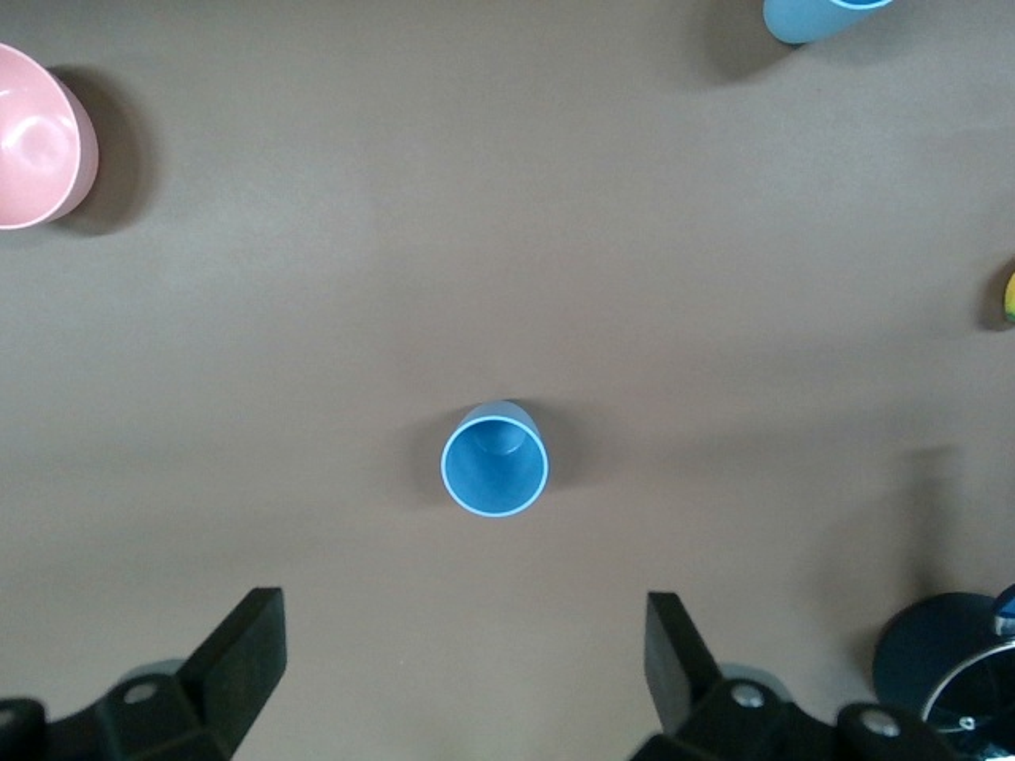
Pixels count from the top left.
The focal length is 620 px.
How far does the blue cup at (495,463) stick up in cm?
9.7cm

